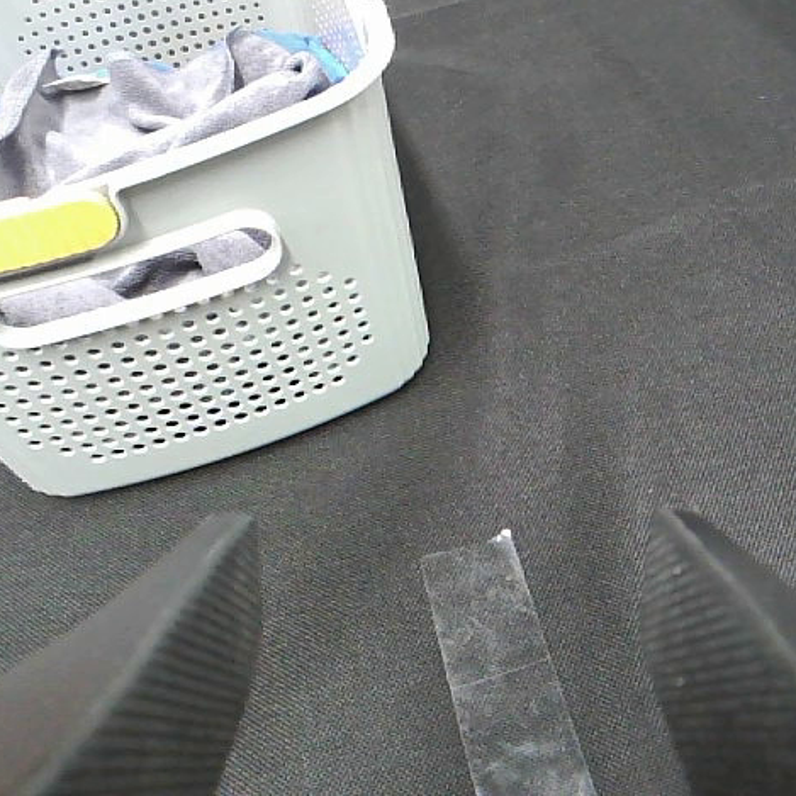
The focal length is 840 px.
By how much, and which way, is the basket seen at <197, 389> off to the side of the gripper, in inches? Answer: left by 4.5
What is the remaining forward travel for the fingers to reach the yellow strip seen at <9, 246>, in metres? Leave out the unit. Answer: 0.194
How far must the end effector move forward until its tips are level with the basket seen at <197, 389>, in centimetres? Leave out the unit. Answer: 26.2
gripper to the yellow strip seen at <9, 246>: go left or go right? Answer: left
